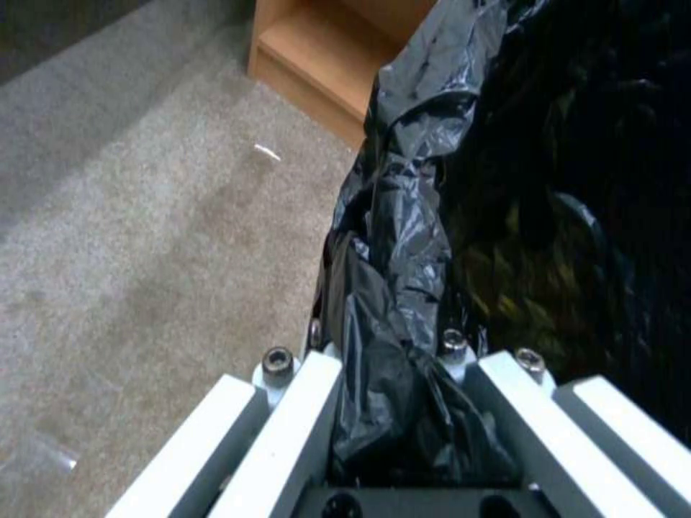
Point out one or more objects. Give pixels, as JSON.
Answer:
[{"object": "black bag liner", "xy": [410, 216]}]

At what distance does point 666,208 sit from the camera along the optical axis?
7.27 inches

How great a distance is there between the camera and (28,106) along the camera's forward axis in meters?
0.487

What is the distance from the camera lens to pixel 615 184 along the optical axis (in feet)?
0.640

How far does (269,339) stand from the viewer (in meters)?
0.460

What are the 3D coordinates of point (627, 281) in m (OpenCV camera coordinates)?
(0.165, 0.011, 0.201)

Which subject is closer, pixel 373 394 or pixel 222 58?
pixel 373 394

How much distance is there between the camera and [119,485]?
0.335 m

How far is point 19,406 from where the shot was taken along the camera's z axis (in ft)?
1.100

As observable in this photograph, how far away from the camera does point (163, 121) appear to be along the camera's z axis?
559 mm

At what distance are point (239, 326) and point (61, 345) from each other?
0.185 meters

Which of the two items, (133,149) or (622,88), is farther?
(133,149)

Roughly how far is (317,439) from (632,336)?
217mm

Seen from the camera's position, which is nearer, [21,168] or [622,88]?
[622,88]

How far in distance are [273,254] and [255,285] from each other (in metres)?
0.050

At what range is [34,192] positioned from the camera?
17.12 inches

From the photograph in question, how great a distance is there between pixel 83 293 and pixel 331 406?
434 millimetres

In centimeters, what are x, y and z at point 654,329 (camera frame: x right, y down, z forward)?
(18.1, 3.1, 20.0)
